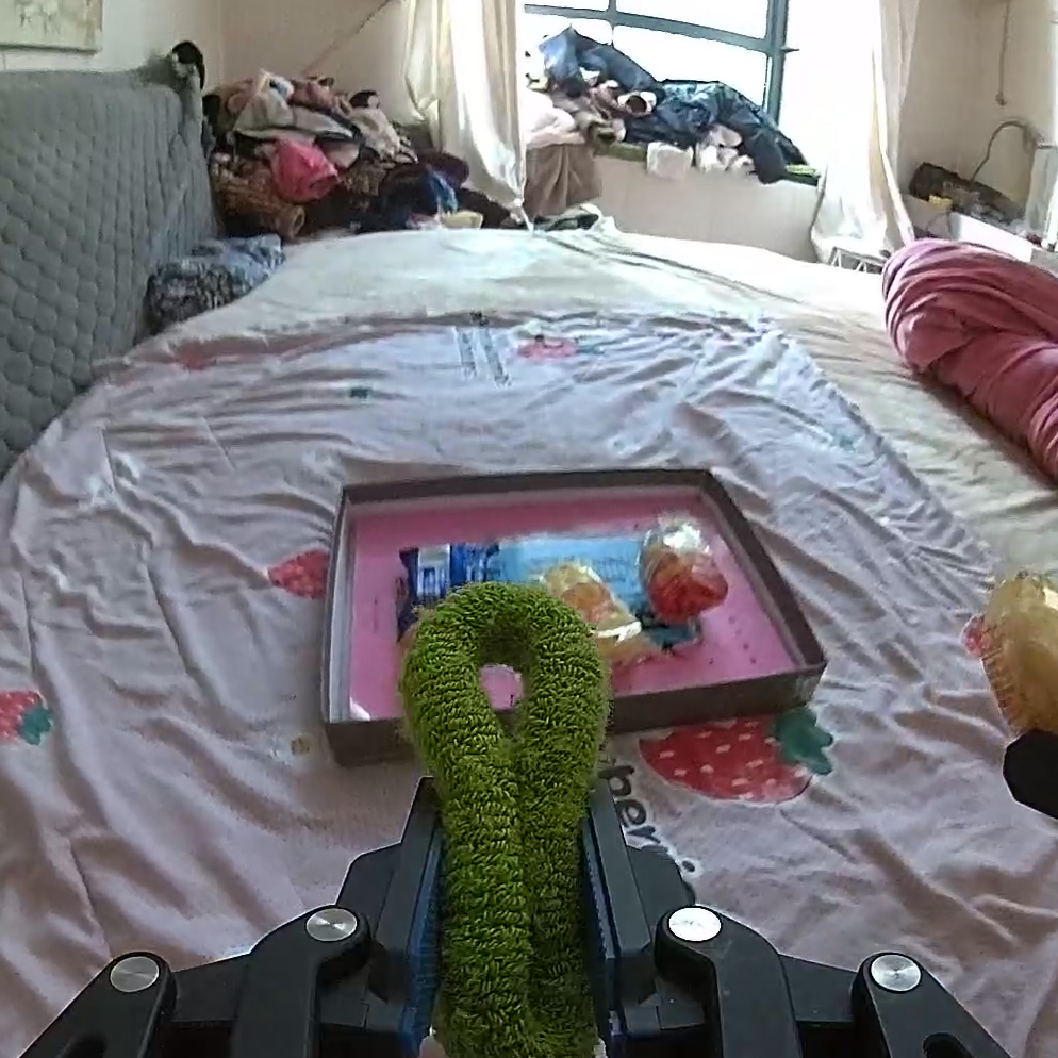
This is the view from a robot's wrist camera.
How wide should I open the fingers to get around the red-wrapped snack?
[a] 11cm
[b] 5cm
b
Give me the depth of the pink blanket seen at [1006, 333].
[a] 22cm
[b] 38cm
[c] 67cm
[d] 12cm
c
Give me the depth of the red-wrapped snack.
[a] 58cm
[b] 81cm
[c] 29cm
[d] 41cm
d
